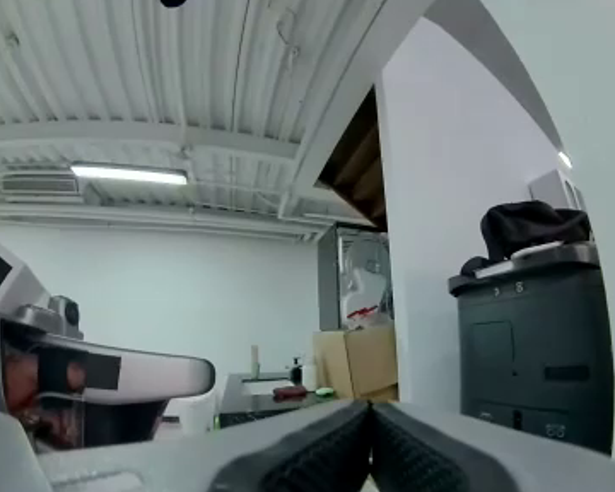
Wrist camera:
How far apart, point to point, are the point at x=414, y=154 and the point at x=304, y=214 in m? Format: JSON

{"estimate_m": 2.34}

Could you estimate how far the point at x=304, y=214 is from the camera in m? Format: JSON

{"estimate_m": 3.52}

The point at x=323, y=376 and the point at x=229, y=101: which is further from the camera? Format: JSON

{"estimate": "point at x=229, y=101"}

